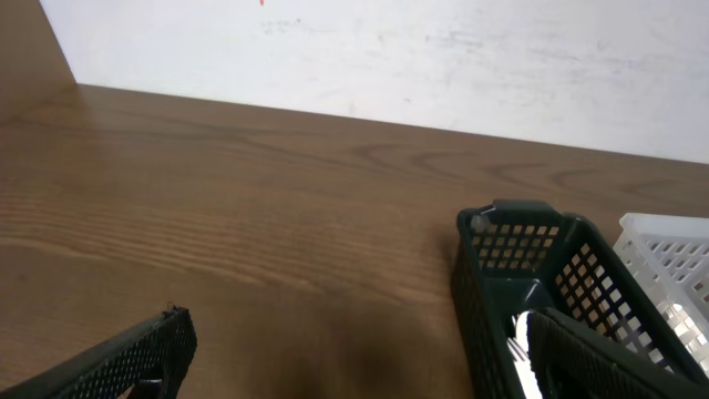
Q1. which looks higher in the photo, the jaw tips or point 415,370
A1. The jaw tips.

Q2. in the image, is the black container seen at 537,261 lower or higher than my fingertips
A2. Higher.

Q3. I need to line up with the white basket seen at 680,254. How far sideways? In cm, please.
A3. 31.9 cm to the right.

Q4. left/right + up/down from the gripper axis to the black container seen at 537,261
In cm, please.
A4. 18.2 cm to the right, then 14.1 cm down.

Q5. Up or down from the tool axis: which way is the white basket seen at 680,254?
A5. Down.

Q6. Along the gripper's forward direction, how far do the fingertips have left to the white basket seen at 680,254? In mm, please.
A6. 221 mm.

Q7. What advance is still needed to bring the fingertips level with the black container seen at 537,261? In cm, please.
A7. 22.6 cm.

